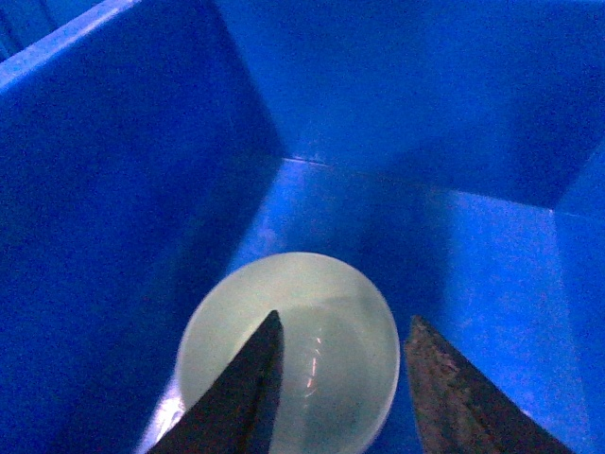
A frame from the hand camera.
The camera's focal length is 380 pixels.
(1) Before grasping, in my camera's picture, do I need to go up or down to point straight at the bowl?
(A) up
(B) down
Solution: B
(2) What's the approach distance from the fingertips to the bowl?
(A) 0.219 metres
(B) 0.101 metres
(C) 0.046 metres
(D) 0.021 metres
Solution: B
